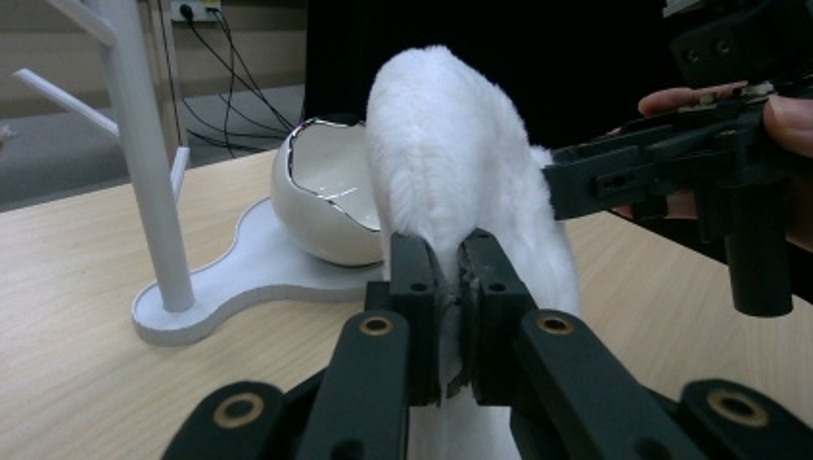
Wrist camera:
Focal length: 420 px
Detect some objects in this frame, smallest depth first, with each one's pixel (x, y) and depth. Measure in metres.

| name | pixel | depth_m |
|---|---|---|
| white stand | [181, 307] | 0.286 |
| white ceramic bowl | [321, 186] | 0.311 |

